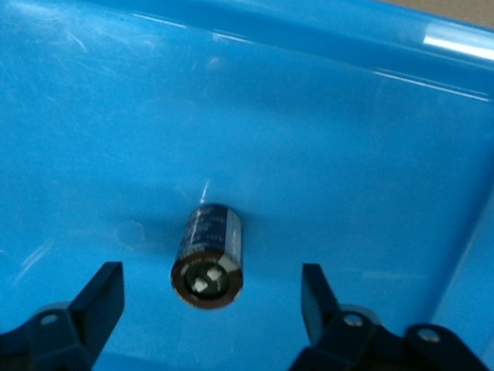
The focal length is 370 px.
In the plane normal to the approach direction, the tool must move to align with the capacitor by 0.0 cm left and 2.1 cm up.
